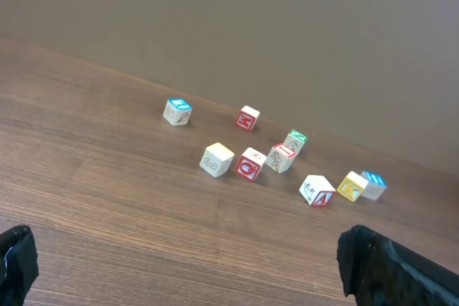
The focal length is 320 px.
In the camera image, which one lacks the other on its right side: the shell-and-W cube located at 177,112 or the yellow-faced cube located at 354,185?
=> the yellow-faced cube
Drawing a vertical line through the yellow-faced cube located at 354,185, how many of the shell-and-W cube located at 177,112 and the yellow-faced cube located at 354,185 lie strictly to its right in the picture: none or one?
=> none
